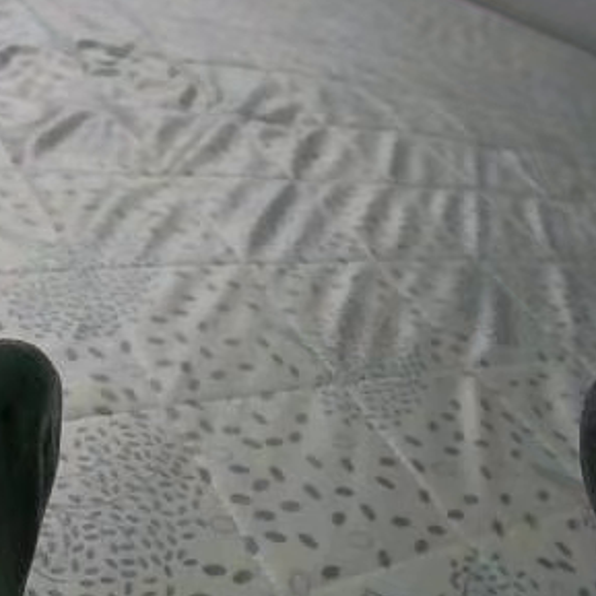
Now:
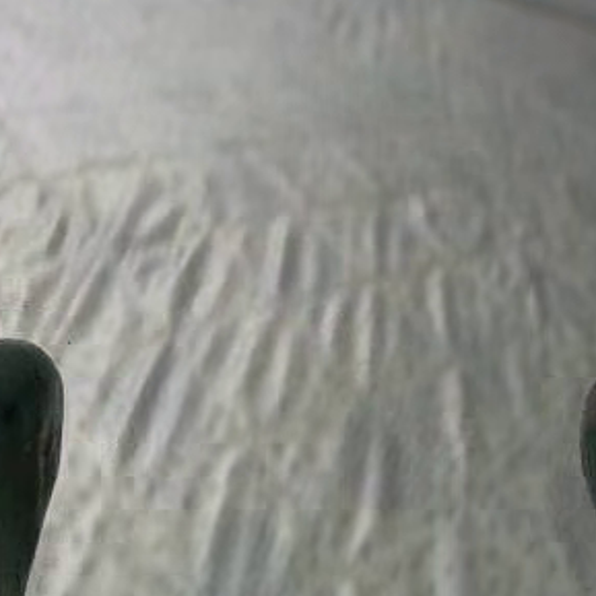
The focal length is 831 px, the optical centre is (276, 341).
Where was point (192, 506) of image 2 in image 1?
[320, 292]
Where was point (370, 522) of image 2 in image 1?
[486, 345]
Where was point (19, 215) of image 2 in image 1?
[153, 76]
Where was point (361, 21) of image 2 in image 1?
[451, 32]
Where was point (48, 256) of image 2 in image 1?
[180, 106]
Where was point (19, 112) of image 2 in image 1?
[151, 16]
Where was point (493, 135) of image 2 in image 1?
[576, 127]
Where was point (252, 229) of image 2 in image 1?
[363, 133]
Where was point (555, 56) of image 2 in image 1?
out of view
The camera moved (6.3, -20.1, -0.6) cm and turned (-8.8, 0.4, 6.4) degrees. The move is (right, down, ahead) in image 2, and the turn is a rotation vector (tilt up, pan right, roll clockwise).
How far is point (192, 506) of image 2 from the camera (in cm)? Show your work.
In image 1: (320, 292)
Lens distortion: small
Without the rotation = (320, 292) rotated by (8.8, -0.4, -6.4) degrees = (302, 158)
Shift in y = 158 − 506 = -348 px
Pixels from centre = 158 − 341 = -183 px
Depth = (focal length × move down − pixels from centre × move ahead) / shift = (831 × (-20.1) − (-183) × (-0.6)) / (-348) = (-16703.1 − 109.8) / (-348) = -16812.9 / (-348) = 48.3 cm
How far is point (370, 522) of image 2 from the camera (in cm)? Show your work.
In image 1: (486, 345)
Lens distortion: small
Without the rotation = (486, 345) rotated by (8.8, -0.4, -6.4) degrees = (475, 193)
Shift in y = 193 − 522 = -329 px
Pixels from centre = 193 − 341 = -148 px
Depth = (focal length × move down − pixels from centre × move ahead) / shift = (831 × (-20.1) − (-148) × (-0.6)) / (-329) = (-16703.1 − 88.8) / (-329) = -16791.9 / (-329) = 51.0 cm
